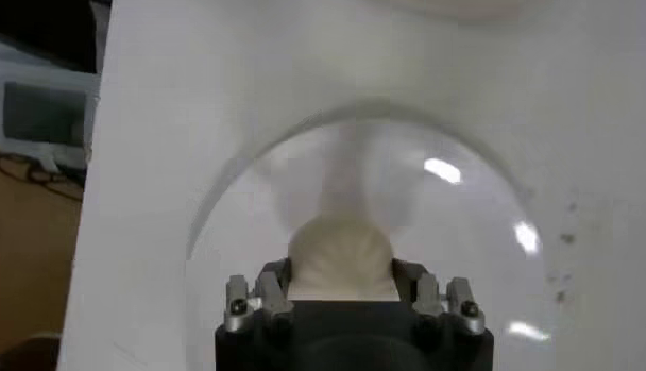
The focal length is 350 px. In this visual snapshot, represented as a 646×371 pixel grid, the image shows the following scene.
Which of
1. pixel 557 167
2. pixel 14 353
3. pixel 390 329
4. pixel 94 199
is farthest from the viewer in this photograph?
pixel 14 353

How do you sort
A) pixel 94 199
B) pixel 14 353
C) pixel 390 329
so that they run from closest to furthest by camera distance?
pixel 390 329
pixel 94 199
pixel 14 353

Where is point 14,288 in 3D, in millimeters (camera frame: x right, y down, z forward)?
(-855, 285, 963)

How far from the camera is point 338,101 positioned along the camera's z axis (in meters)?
0.31

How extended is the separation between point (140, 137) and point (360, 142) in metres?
0.19

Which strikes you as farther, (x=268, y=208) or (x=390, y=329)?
(x=268, y=208)

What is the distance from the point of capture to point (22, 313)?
965mm

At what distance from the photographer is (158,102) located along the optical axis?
0.30 meters

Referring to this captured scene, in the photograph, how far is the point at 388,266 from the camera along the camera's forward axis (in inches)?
8.96

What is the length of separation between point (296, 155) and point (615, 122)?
319 mm

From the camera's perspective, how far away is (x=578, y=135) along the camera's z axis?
1.104 ft

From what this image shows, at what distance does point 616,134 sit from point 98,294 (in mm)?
504

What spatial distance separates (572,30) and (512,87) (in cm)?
8.7

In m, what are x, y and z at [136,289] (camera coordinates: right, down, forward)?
(-0.158, 0.088, 0.294)

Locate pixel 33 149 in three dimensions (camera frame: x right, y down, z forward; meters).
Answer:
(-0.645, -0.080, 0.772)

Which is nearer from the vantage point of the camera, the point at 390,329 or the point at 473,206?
the point at 390,329

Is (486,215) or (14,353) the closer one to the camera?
(486,215)

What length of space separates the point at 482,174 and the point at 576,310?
0.553 feet

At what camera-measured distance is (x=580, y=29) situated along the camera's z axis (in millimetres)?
338

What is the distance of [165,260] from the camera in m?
0.30

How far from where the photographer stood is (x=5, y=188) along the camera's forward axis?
0.96 m

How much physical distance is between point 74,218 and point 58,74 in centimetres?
41.8

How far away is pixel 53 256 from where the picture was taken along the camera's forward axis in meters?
0.97
